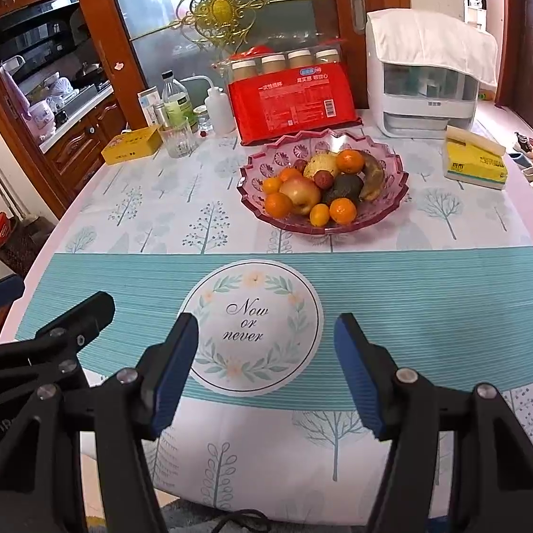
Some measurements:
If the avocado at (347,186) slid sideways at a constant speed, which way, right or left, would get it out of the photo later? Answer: left
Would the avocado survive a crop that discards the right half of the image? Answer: no
